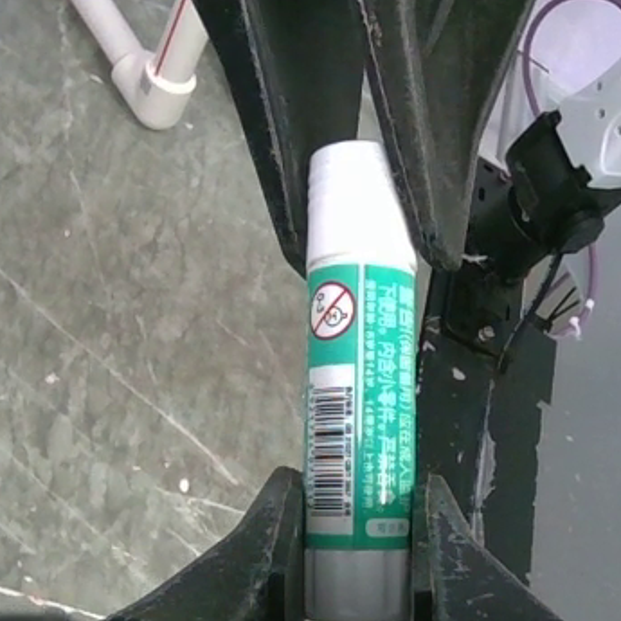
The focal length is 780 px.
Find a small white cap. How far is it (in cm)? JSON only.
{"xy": [359, 233], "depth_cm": 12.9}
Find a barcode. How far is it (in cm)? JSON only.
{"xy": [333, 440], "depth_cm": 12.6}
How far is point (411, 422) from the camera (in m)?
0.130
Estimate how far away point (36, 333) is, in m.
0.442
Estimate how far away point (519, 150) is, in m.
0.569
